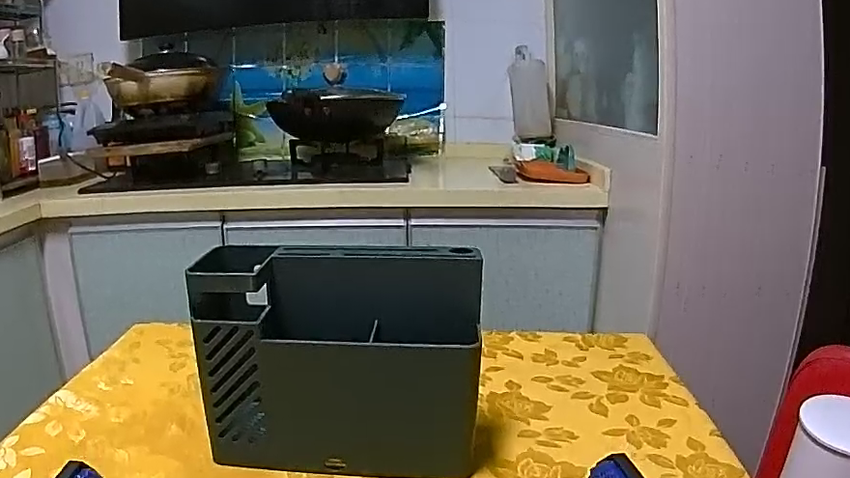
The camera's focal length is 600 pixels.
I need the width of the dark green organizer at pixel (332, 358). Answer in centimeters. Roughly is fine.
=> 21 centimeters, roughly.
